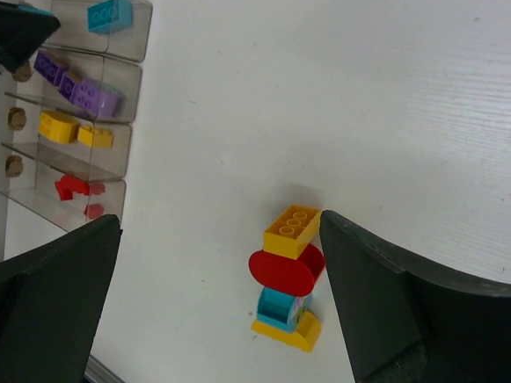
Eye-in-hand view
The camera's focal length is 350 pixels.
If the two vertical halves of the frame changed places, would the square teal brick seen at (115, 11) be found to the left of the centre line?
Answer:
No.
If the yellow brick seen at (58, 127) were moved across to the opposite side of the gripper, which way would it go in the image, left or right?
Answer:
Right.
